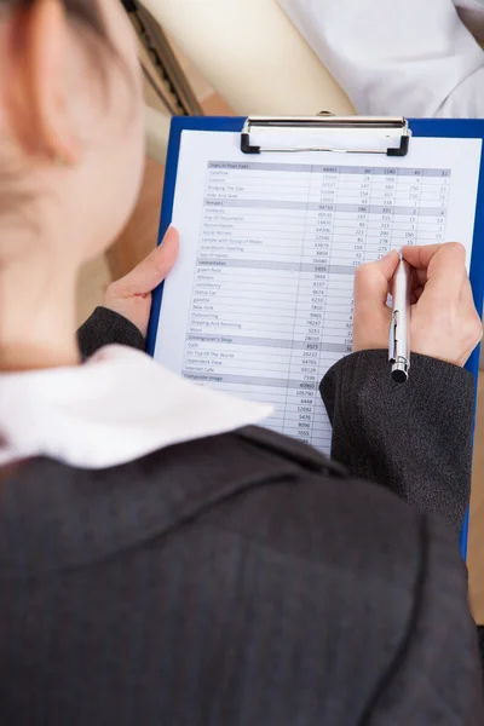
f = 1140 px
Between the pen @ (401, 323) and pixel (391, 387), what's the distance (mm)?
About 40 mm
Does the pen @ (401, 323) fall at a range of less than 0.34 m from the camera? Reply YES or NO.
NO
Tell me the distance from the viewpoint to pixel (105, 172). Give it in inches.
About 22.6 in
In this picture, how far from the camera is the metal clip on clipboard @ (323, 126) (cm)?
About 80.4 cm
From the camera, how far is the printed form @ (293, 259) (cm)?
About 80.2 cm
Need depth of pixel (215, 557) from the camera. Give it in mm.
About 532 mm
